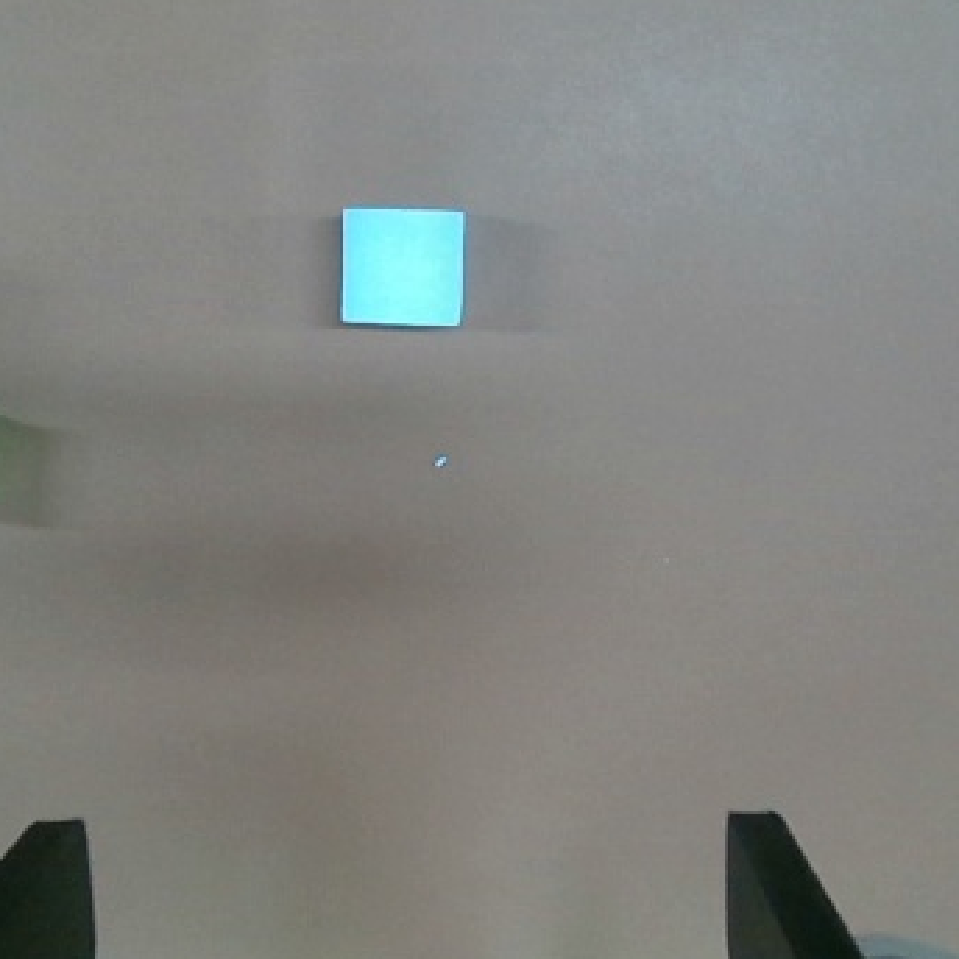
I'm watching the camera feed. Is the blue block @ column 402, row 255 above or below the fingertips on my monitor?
Above
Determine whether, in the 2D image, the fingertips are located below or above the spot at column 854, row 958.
Above
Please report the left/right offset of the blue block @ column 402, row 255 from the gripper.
Left 1.0in
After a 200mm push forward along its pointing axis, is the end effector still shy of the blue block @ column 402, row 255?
Yep
